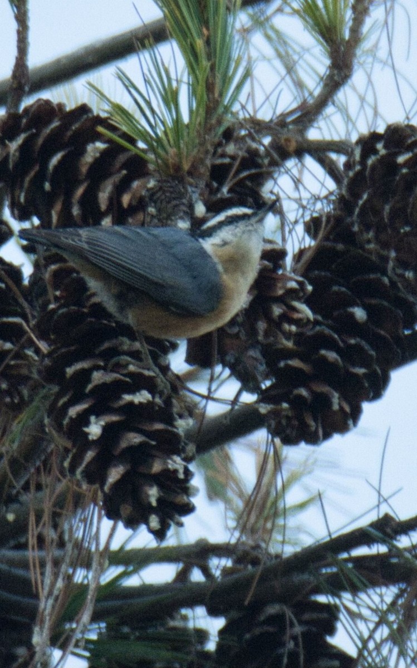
1. How far does the camera sit from the pine cone near (116,408)?
23.6 inches.
2. Please determine how far apart the spot at (109,261) and the pine cone near (116,408) are.
3.8 inches.
3. Let me know the depth of the spot at (229,255).
28.2 inches.
4. The spot at (373,173) — depth?
25.1 inches.
